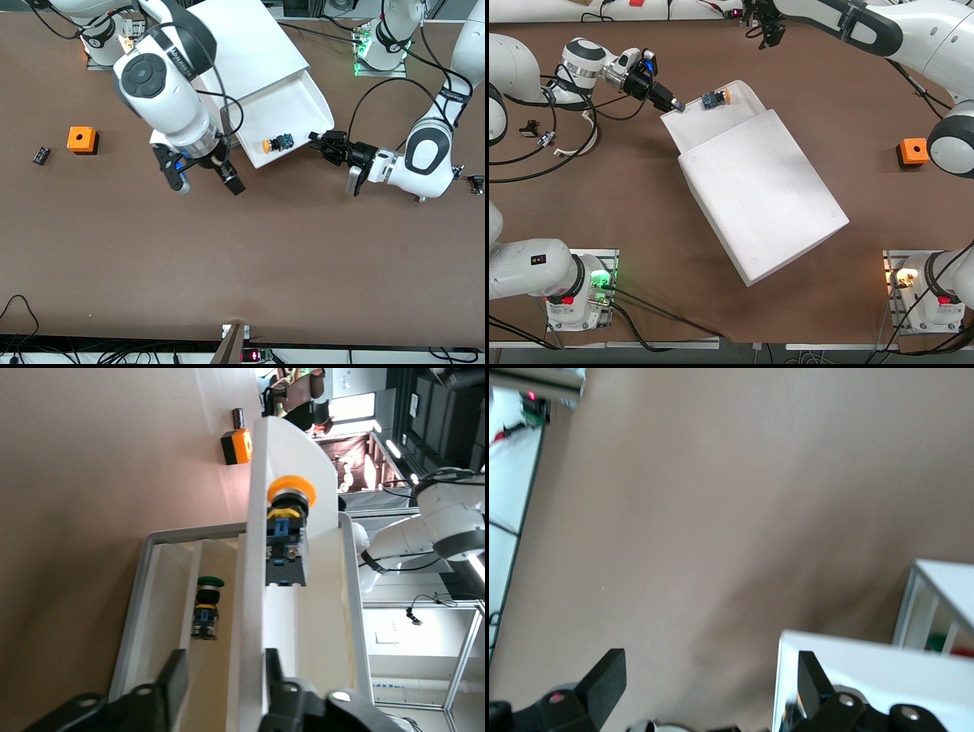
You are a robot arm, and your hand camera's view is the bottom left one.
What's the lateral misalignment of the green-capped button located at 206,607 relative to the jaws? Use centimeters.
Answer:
Left: 3.7 centimeters.
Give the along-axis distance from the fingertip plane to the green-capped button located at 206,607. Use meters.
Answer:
About 0.194 meters.
